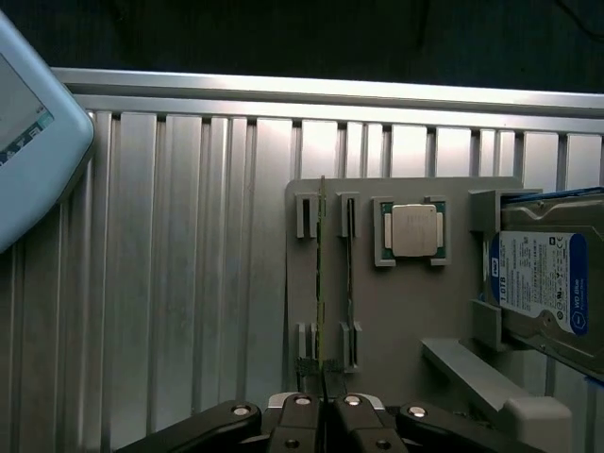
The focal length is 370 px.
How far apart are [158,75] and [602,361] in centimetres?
37.5

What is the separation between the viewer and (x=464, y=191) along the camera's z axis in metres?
0.33

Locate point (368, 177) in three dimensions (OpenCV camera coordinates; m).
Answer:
(0.060, -0.047, 0.329)

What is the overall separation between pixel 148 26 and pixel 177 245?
3.677 ft

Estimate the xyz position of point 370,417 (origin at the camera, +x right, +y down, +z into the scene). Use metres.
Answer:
(0.018, 0.049, 0.098)

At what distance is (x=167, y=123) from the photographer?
0.33 metres

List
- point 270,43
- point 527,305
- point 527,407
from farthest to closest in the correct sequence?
point 270,43, point 527,305, point 527,407

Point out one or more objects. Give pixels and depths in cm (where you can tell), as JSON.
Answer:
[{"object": "processor", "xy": [413, 232], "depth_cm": 30.9}, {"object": "ram", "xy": [322, 283]}]

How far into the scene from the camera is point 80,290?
32.5cm

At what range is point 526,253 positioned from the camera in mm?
259

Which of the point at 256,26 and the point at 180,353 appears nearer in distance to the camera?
the point at 180,353

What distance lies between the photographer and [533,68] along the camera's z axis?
1.20 meters

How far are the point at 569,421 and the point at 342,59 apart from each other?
46.40 inches

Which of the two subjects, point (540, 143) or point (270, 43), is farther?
point (270, 43)

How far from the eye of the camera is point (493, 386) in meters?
0.23

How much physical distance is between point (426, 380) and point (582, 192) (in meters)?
0.20

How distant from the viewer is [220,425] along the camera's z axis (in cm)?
9.2

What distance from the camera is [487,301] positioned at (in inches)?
12.23
